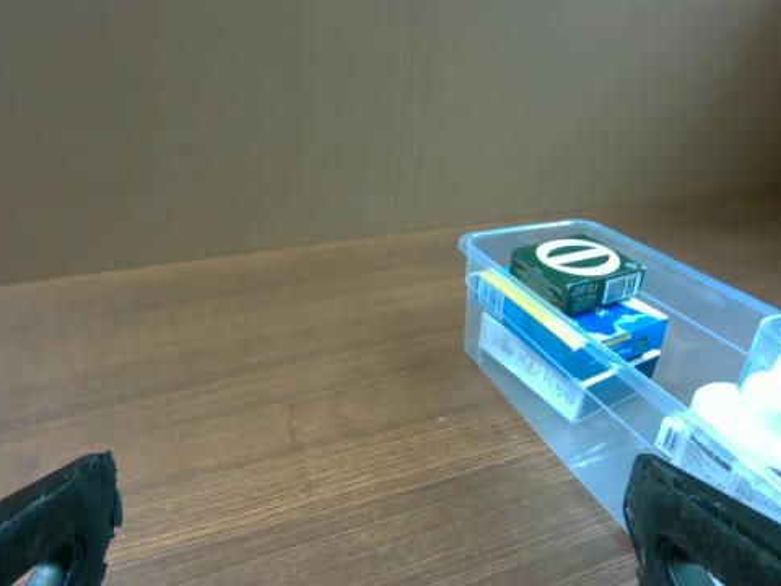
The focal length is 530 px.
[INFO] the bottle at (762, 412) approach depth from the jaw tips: 4.1 inches
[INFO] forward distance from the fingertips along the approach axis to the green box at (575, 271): 9.9 inches
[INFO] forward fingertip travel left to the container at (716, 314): 9.2 inches
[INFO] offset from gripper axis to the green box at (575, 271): 5.2 inches right / 2.7 inches down
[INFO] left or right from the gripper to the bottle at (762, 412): right
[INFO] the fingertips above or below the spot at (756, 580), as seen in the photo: above
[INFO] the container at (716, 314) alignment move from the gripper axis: 8.8 inches right / 3.6 inches down
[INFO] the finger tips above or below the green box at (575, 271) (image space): below
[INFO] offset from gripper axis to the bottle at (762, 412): 6.4 inches right / 2.7 inches down
